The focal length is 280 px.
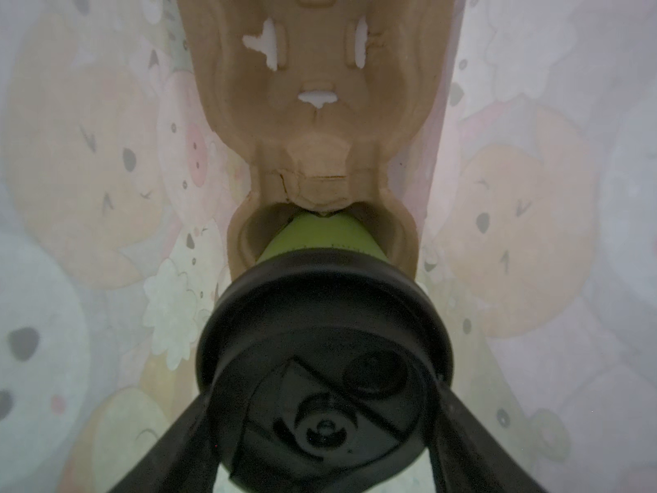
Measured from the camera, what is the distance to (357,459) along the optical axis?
85 mm

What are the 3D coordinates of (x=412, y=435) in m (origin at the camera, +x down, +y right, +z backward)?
(0.051, 0.024, -0.083)

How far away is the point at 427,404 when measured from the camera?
0.078 meters

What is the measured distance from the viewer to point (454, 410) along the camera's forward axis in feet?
0.234

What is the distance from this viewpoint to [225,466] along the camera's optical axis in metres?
0.081

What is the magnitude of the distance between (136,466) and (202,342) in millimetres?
26

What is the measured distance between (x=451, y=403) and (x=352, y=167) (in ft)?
0.312

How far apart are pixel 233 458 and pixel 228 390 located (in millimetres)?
26

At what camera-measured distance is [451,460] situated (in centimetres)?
6.6

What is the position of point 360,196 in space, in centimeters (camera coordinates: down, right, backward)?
(-2.2, 1.5, -13.0)

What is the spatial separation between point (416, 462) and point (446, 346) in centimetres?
3.4

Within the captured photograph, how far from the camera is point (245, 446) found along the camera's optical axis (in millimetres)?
79

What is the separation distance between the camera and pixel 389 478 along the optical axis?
0.088 meters

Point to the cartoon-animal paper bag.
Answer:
(572,214)

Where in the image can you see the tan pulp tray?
(317, 107)

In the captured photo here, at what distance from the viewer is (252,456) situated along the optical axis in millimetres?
81
